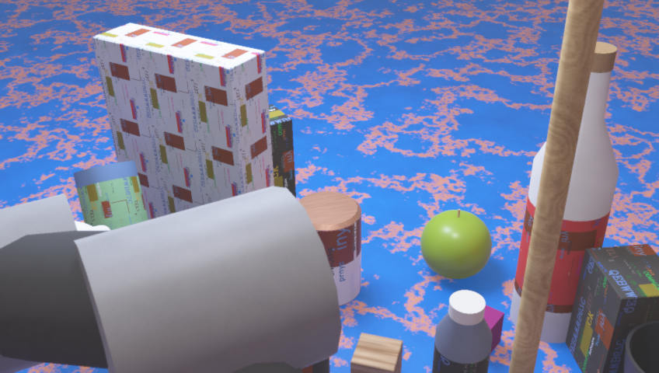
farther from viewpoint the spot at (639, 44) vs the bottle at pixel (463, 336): the spot at (639, 44)
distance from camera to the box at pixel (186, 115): 65.7 cm
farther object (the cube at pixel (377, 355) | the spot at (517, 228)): the spot at (517, 228)
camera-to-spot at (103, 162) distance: 104.9 cm
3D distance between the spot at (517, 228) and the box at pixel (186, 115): 45.3 cm
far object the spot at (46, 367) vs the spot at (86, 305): the spot at (46, 367)
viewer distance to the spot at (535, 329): 50.8 cm
